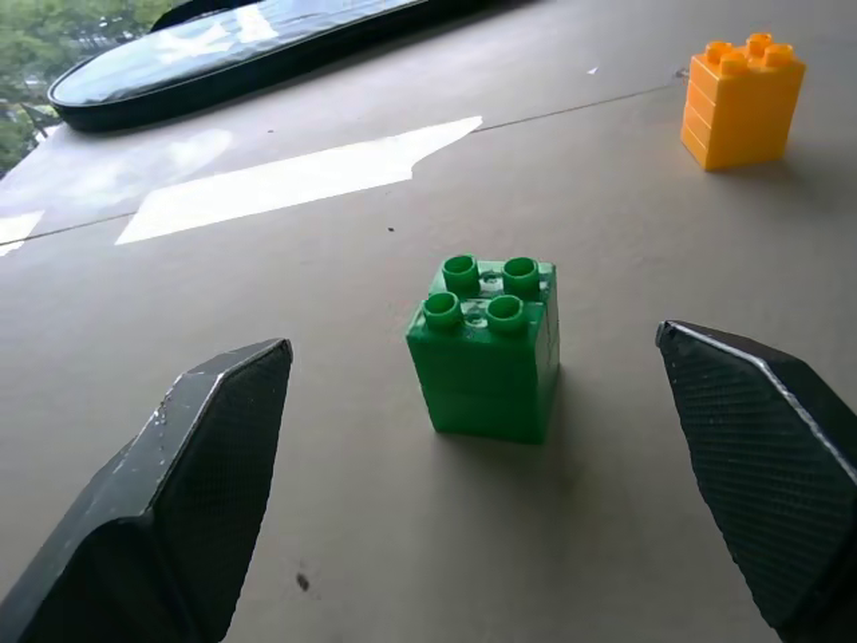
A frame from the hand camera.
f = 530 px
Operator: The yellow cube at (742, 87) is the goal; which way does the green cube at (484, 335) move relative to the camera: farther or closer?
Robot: Farther
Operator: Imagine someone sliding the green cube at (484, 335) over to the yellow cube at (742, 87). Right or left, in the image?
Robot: Right
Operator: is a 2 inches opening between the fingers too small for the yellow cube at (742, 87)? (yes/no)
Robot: No
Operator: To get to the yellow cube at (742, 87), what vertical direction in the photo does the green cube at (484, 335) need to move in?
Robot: Up
